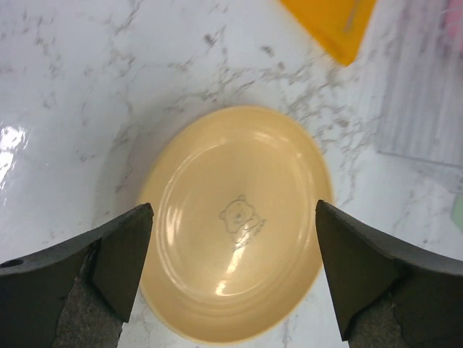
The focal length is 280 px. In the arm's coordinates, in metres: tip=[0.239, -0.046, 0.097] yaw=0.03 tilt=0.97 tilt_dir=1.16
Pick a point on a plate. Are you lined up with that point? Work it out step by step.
Plate: at (234, 188)
Where the gripper would land, going straight down: (176, 195)
Gap right in the image ≈ 0.053 m
Gap up in the image ≈ 0.002 m
Image right, in the arm's axes = (cos(yaw), sin(yaw)) = (cos(0.03), sin(0.03)) = (1.000, 0.030)
Image up, in the arm's axes = (-sin(yaw), cos(yaw)) = (-0.030, 1.000)
Move = gap right × image right + gap up × image up = 0.053 × (1.000, 0.030) + 0.002 × (-0.030, 1.000) = (0.053, 0.004) m
New position = tip + move = (0.239, -0.046) + (0.053, 0.004) = (0.292, -0.042) m
Distance to move = √(0.053² + 0.004²) = 0.053 m
Lined up (within 0.02 m)? 0.053 ≥ 0.02, so no
